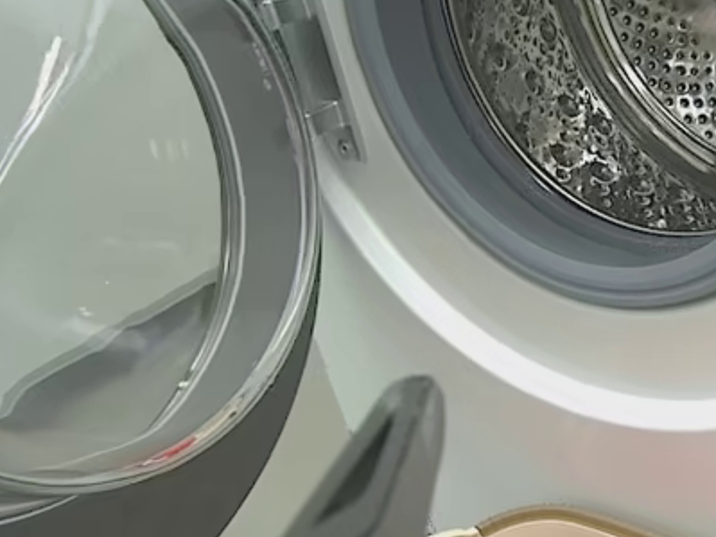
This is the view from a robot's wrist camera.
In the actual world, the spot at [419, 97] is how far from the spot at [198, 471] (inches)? 11.2
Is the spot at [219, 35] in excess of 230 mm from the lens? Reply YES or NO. YES.
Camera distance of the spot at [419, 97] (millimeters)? 618
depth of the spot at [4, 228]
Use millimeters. 433
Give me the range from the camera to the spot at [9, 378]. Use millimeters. 423
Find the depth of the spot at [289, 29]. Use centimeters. 63.6
